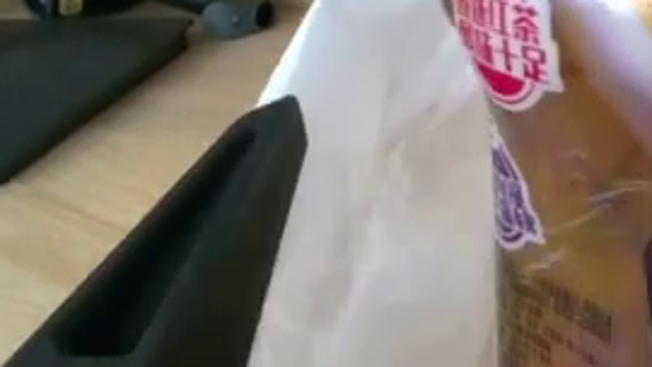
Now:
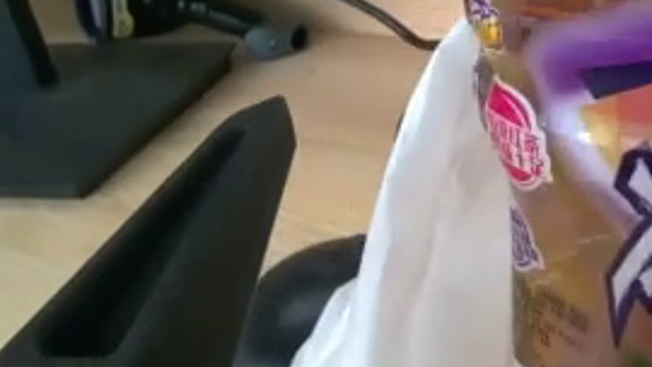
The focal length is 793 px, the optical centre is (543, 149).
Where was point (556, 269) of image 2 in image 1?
[564, 243]
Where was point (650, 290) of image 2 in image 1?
out of view
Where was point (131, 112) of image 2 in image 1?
[67, 90]
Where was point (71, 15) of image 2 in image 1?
out of view
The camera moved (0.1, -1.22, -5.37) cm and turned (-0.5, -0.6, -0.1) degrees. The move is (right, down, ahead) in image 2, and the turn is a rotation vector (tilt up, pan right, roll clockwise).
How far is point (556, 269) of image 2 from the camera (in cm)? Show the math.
In image 1: (564, 243)
Lens distortion: small
Without the rotation = (564, 243) rotated by (0.5, 0.6, 0.1) degrees = (572, 236)
Disparity in y = 236 − 269 = -33 px
Pixels from centre = 236 − 149 = 87 px
Depth = (focal length × move down − pixels from centre × move ahead) / disparity = (793 × (-1.22) − 87 × (-5.37)) / (-33) = (-967.46 − (-467.19)) / (-33) = -500.27 / (-33) = 15.2 cm
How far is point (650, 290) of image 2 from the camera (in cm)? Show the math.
In image 1: out of view, so can't triangulate
Depth by eye ≈ 13.7 cm
